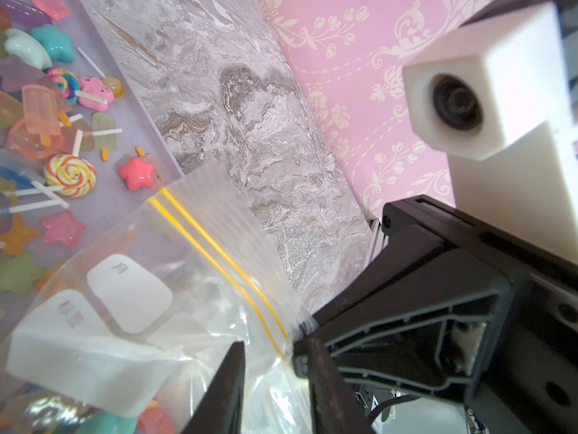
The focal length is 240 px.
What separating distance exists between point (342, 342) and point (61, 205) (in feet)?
0.577

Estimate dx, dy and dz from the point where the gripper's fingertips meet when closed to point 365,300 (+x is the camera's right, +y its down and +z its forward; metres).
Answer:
(0.036, -0.017, 0.007)

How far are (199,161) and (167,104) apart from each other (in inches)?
2.32

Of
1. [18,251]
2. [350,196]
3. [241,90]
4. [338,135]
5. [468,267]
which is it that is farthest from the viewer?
[338,135]

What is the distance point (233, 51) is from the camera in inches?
13.43

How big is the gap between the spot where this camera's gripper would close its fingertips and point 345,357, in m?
0.033

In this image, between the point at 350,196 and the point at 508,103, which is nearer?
the point at 508,103

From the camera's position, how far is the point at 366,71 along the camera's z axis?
1.604 ft

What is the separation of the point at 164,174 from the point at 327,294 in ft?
0.840

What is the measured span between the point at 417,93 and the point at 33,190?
19.0 centimetres

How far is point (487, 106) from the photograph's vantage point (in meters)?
0.066

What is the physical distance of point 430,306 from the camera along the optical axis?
0.091 meters

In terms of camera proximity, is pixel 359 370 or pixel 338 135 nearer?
pixel 359 370

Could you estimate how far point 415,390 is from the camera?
0.361 ft

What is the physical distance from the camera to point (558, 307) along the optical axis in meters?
0.082

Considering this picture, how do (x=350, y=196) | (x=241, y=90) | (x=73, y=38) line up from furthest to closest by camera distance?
(x=350, y=196) > (x=241, y=90) > (x=73, y=38)

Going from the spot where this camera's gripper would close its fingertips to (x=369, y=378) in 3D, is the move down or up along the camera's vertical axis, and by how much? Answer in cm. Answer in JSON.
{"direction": "down", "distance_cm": 1.7}

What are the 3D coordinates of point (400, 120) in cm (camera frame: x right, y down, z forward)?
(22.4, -18.3, 50.4)

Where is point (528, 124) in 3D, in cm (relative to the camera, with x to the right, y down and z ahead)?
(6.3, -2.3, 6.7)

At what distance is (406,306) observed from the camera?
0.308 ft

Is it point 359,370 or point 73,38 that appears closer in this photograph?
point 359,370

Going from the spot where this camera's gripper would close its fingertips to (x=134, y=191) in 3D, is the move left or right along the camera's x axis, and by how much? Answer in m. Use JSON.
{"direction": "left", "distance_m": 0.113}

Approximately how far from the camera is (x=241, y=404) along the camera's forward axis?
0.084 m

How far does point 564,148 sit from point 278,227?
0.835 feet

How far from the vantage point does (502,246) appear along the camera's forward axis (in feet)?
0.336

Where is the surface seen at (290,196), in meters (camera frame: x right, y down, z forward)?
(0.002, -0.028, 0.348)

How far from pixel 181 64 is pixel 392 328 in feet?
0.982
